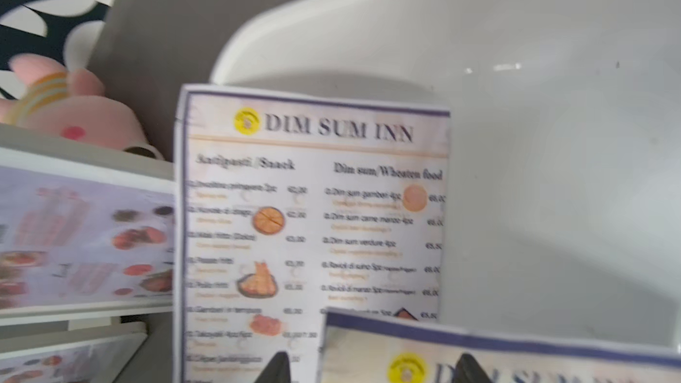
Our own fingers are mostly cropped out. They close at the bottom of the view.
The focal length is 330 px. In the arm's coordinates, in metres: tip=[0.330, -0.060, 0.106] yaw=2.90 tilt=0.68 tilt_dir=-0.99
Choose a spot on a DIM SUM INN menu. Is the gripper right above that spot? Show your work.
DIM SUM INN menu: at (311, 197)
Going straight down, the gripper lands at: (473, 279)
Error right in the image: about -0.072 m
Error up in the image: about 0.041 m
Image right, in the arm's axes = (cos(yaw), sin(yaw)) = (cos(2.90), sin(2.90)) = (-0.971, 0.239)
Image up, in the arm's axes = (-sin(yaw), cos(yaw)) = (-0.239, -0.971)
Move = error right * image right + error up * image up = -0.072 * (-0.971, 0.239) + 0.041 * (-0.239, -0.971) = (0.060, -0.057) m
New position = tip + move = (0.330, -0.060) + (0.060, -0.057) = (0.390, -0.117) m
Length of the move = sqrt(0.060^2 + (-0.057)^2) = 0.083 m
Lined up (within 0.02 m)? 0.083 >= 0.02, so no
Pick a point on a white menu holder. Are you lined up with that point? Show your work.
White menu holder: at (56, 211)
Going straight down, the gripper lands at: (473, 279)
Error right in the image: about -0.170 m
Error up in the image: about 0.034 m
Image right, in the arm's axes = (cos(yaw), sin(yaw)) = (cos(2.90), sin(2.90)) = (-0.971, 0.239)
Image up, in the arm's axes = (-sin(yaw), cos(yaw)) = (-0.239, -0.971)
Move = error right * image right + error up * image up = -0.170 * (-0.971, 0.239) + 0.034 * (-0.239, -0.971) = (0.157, -0.074) m
New position = tip + move = (0.330, -0.060) + (0.157, -0.074) = (0.487, -0.134) m
Length of the move = sqrt(0.157^2 + (-0.074)^2) = 0.174 m
Lined up (within 0.02 m)? 0.174 >= 0.02, so no
